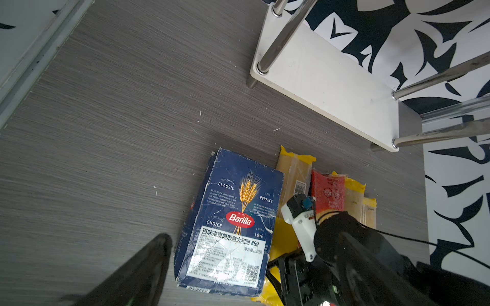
<question>Pushed sideways the long way to the frame's border, which border does the red pack at (327,185) hit, right or left?</question>
<answer>left</answer>
<question>If the Barilla pack at (223,246) had been mistakenly moved to exactly where the red pack at (327,185) is, which way would it need to go back in the image, left or right?</question>
<answer>left</answer>
<question>Making a collage where they overlap and the real depth order is kept, which of the Barilla pack at (223,246) or the red pack at (327,185) goes behind?</question>
<answer>the red pack</answer>
